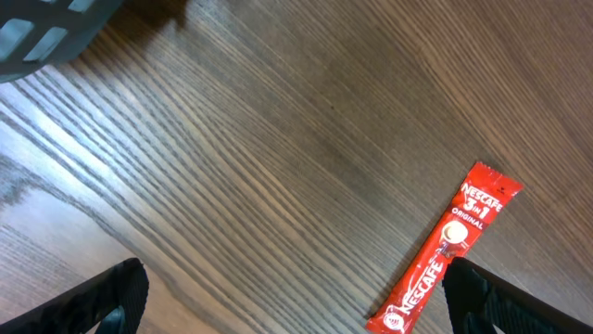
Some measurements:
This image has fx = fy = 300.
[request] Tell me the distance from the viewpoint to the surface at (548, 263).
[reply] 24.6 cm
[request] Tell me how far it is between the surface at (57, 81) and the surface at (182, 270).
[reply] 15.3 cm
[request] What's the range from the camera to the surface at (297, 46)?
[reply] 19.3 cm
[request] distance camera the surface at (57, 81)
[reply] 18.9 cm
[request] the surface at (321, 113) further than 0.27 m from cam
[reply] no
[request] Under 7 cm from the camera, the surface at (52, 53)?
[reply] no
